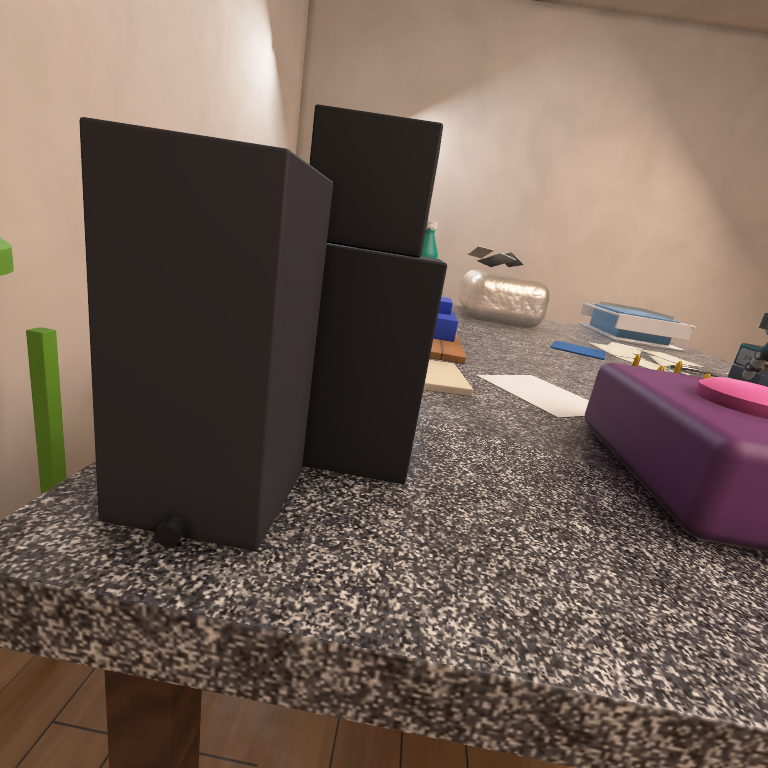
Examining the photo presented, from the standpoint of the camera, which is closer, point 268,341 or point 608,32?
point 268,341

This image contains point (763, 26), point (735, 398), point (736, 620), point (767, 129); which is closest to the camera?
point (736, 620)

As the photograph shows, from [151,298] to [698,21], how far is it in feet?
11.69

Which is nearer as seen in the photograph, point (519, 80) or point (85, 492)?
point (85, 492)

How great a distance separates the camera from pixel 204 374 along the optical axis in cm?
23.3

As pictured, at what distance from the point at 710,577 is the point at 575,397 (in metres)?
0.42

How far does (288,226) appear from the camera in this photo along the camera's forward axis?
8.46 inches

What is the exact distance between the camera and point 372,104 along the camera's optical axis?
276.5 centimetres

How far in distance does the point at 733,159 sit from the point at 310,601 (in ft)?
11.75

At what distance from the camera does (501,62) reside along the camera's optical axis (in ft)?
8.66

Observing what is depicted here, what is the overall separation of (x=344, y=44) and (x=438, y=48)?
0.57m

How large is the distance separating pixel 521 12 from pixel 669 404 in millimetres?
3107

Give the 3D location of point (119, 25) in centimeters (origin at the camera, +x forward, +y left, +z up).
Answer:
(122.6, 73.7, 99.8)

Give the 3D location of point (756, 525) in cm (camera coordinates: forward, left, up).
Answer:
(33.6, -28.4, -10.8)

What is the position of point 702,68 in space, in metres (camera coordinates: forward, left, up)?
(2.558, -1.851, 1.833)

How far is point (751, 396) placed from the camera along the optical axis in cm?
40.6

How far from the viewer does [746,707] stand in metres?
0.21

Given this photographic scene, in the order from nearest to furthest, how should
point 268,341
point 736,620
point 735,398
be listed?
point 268,341 < point 736,620 < point 735,398

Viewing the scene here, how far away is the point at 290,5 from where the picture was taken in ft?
7.80

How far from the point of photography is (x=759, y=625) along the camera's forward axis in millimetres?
271

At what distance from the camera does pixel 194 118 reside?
166.6 cm

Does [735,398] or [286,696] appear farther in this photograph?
[735,398]

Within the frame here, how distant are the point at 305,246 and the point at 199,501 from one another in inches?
6.29
